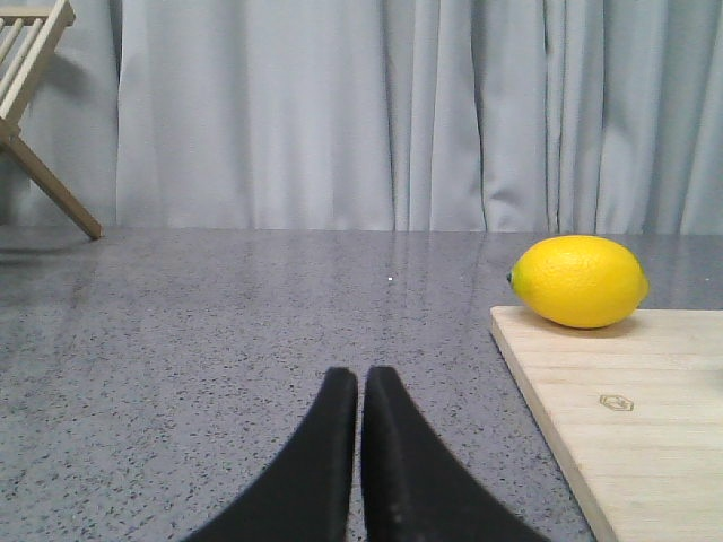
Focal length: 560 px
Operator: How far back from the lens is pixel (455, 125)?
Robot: Roughly 71 cm
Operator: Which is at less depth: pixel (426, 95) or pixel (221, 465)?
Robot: Pixel (221, 465)
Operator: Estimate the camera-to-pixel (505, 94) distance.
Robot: Roughly 71 cm
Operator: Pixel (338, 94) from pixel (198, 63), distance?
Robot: Roughly 18 cm
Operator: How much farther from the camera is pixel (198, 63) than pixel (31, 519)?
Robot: Roughly 45 cm
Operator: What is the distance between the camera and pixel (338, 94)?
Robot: Roughly 70 cm
